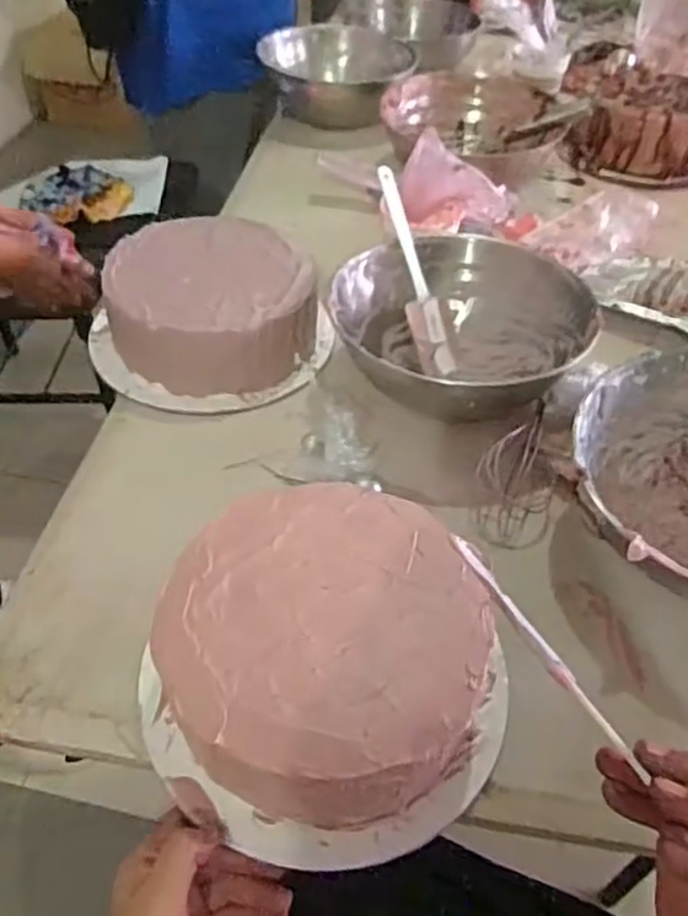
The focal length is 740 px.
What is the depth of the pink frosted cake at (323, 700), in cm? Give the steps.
Edges: (323, 483), (323, 872)
Real span ≈ 24.7 cm
Span in pixels = 872 - 483 = 389 px
Depth = focal length * real span / span in pixels = 740 * 24.7 / 389 = 47.0 cm
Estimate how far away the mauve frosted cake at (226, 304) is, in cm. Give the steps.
Edges: (89, 330), (334, 331)
Real span ≈ 24.5 cm
Span in pixels = sqrt((334 - 89)^2 + (331 - 330)^2) = 245 px
Depth = focal length * real span / span in pixels = 740 * 24.5 / 245 = 74.0 cm
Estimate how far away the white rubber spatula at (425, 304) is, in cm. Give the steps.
Edges: (378, 167), (443, 377)
Real span ≈ 22.2 cm
Span in pixels = sqrt((443 - 378)^2 + (377 - 167)^2) = 220 px
Depth = focal length * real span / span in pixels = 740 * 22.2 / 220 = 74.7 cm
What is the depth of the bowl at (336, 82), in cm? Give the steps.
Edges: (258, 60), (417, 60)
Real span ≈ 24.4 cm
Span in pixels = 417 - 258 = 159 px
Depth = focal length * real span / span in pixels = 740 * 24.4 / 159 = 113.6 cm
